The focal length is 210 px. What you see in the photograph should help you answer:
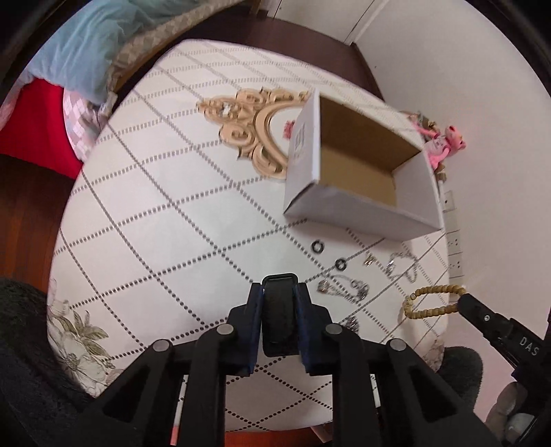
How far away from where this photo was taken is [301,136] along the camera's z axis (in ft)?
0.635

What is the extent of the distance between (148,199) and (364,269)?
0.784 feet

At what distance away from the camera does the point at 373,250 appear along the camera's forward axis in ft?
0.779

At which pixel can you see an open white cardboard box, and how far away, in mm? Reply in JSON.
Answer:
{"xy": [358, 179], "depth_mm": 257}

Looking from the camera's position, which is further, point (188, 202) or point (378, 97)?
point (378, 97)

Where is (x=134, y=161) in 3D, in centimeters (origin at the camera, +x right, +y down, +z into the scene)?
(-14.9, -7.6, 17.3)

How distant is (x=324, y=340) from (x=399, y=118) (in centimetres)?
49.8

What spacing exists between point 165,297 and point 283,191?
6.13 inches

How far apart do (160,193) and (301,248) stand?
0.148m

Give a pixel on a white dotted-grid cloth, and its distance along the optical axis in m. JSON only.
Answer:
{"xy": [165, 213], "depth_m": 0.174}

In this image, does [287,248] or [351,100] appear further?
[351,100]

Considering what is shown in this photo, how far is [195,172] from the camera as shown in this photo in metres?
0.193

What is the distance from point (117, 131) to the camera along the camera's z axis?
0.565ft

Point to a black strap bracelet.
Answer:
[278, 309]

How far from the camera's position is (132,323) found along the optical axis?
0.139 metres

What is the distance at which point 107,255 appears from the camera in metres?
0.145

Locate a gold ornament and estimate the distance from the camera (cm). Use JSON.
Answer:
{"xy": [255, 124], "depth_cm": 23.1}

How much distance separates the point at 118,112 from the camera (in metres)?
0.177

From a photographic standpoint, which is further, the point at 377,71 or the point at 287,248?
the point at 377,71

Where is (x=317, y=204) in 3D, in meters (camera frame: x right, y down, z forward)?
(0.035, -0.026, 0.181)

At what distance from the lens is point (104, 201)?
0.154m
